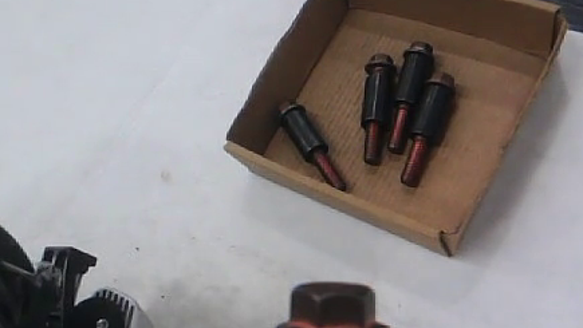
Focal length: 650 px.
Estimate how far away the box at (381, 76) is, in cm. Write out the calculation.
Real span: about 16.2 cm
Edge pixels: (288, 29), (510, 142)
Span in pixels = sqrt((510 - 288)^2 + (142 - 29)^2) = 249 px
Distance = focal length * real span / span in pixels = 650 * 16.2 / 249 = 42.3 cm
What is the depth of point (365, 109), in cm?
41.9
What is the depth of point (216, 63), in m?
0.488
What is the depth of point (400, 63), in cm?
44.1
